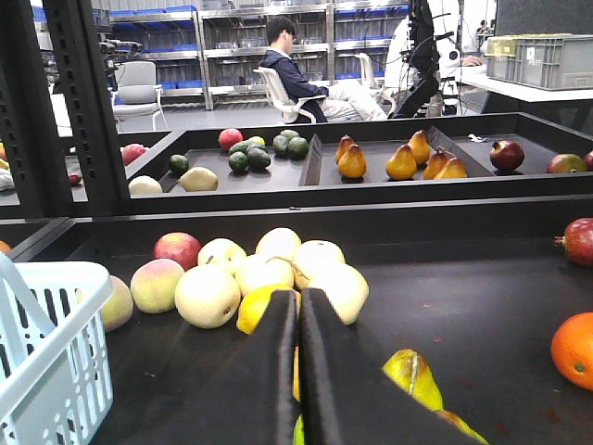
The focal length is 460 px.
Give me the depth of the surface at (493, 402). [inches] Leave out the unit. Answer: 18.4
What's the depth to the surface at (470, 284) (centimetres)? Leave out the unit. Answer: 68.3
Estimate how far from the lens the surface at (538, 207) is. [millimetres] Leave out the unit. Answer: 796
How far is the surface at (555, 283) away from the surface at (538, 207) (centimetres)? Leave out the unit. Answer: 17.2
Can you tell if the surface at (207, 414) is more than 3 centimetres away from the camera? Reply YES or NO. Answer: YES.
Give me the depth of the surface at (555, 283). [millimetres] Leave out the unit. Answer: 671
